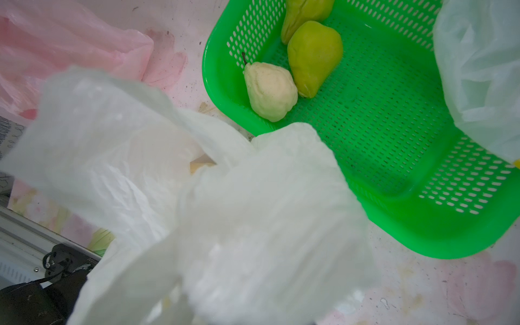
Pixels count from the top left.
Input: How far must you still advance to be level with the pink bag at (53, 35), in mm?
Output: 188 millimeters forward.
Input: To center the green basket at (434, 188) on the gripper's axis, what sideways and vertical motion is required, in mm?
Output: Move 243 millimeters right and 59 millimeters down.
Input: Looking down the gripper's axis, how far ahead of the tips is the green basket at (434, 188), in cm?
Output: 14.7 centimeters or so.
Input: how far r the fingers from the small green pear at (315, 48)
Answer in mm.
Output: About 239 millimeters straight-line.
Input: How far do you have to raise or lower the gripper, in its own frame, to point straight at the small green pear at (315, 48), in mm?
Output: The gripper should go 102 millimeters up.
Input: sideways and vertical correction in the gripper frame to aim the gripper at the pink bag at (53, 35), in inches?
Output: It's 9.6 inches left and 4.5 inches up.
